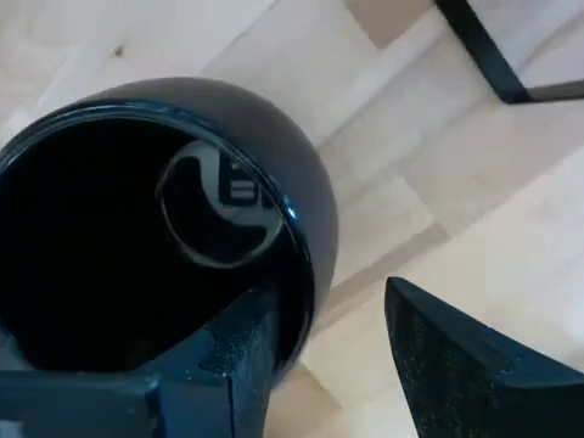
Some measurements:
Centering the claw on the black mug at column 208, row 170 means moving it 5.0 centimetres left and 1.6 centimetres up.
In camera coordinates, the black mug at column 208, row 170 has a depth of 18.1 centimetres.
